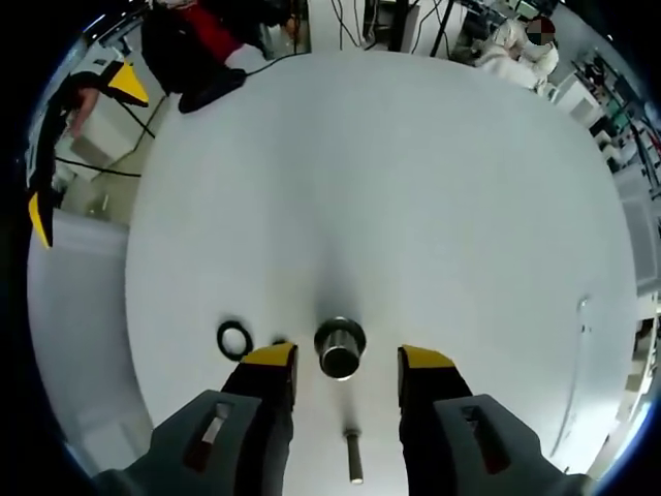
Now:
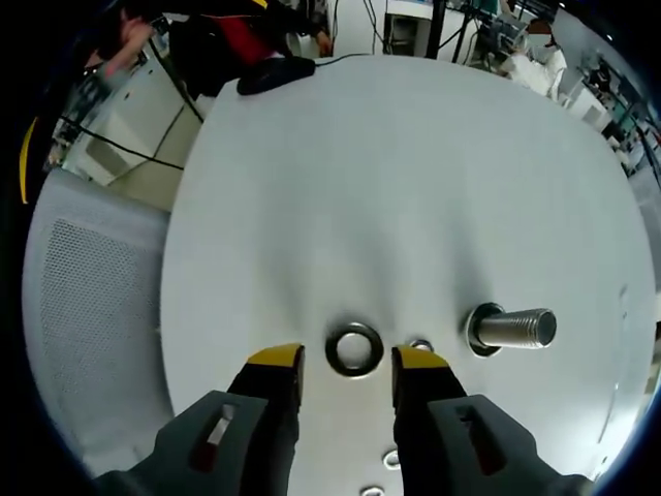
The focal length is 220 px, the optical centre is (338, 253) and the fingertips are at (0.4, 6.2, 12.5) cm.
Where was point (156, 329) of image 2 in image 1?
[125, 324]
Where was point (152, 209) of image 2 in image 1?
[112, 224]
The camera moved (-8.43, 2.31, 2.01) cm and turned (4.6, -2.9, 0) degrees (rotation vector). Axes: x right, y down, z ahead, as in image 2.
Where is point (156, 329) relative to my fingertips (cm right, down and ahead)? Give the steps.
Match in image 1: (125, 324)
Lens distortion: too large to triangulate
Estimated depth: about 14.0 cm
Right of the camera: about -16.6 cm
Down from the camera: about 6.9 cm
From the fingertips = (right, down, depth) - fingertips = (-16.6, 6.9, 14.0) - (0.4, 6.2, 12.5) = (-17.0, 0.7, 1.5) cm
Between the fingers? no
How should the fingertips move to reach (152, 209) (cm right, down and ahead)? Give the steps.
Match in image 1: (112, 224)
Lens distortion: significant, but it mostly cancels in the depth
Without the rotation = (112, 224) rotated by (-4.6, 2.9, 0) degrees = (135, 243)
Parallax in y = 243 - 209 = 34 px
Pixels from centre = 243 - 253 = -10 px
Depth = (focal length * move down - pixels from centre * move ahead) / parallax = (220 * 2.31 - (-10) * 2.01) / 34 = (508.2 - (-20.1)) / 34 = 528.3 / 34 = 15.5 cm
Right of the camera: about -18.3 cm
Down from the camera: about -4.4 cm
From the fingertips = (right, down, depth) - fingertips = (-18.3, -4.4, 15.5) - (0.4, 6.2, 12.5) = (-18.7, -10.6, 3.0) cm
Between the fingers? no
